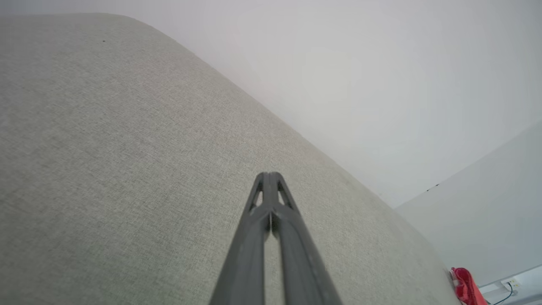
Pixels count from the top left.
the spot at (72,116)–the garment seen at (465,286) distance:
79.5 cm
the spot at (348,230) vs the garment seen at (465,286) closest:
the spot at (348,230)
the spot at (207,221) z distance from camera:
19.3 cm
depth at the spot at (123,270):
13.9 cm
